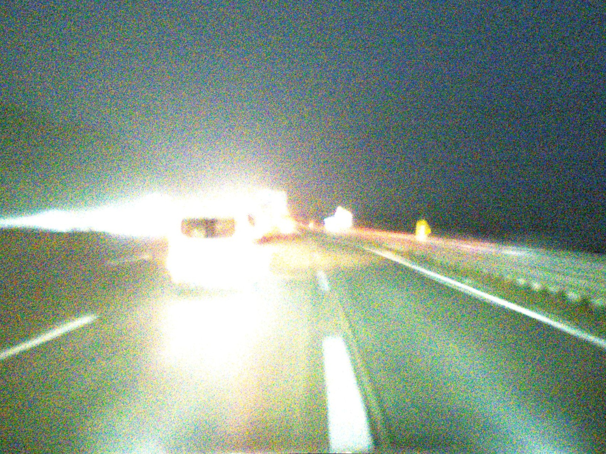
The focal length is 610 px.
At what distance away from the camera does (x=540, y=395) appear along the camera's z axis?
5.55 m

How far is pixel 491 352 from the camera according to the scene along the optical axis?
24.7 feet

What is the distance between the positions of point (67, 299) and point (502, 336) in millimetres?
8236

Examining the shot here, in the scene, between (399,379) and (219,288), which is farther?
(219,288)

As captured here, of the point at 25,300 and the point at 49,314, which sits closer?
the point at 49,314

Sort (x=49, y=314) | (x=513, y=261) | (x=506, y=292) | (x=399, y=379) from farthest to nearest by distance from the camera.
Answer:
(x=513, y=261) > (x=506, y=292) > (x=49, y=314) > (x=399, y=379)

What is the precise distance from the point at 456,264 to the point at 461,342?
13547mm

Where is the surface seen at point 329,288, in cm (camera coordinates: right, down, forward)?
(64, 141, 1476)

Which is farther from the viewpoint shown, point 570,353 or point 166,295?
point 166,295

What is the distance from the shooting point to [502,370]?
21.7 feet

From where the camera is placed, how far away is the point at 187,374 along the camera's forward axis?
627 centimetres

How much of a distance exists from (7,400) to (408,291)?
9.95 meters

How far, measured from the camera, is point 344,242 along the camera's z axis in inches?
3059

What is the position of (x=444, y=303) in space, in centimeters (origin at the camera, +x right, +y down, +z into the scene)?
(281, 146, 1209)

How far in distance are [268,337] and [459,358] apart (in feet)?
8.40

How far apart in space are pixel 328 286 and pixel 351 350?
7.48 m

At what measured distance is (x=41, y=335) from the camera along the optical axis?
8.39 metres

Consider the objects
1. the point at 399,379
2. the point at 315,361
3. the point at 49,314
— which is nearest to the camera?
the point at 399,379

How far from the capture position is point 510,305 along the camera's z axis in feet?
40.4

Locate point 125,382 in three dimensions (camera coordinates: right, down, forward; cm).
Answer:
(-170, 143, 594)

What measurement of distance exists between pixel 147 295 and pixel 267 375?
5420 mm

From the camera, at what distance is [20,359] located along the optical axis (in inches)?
274

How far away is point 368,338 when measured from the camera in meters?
8.33
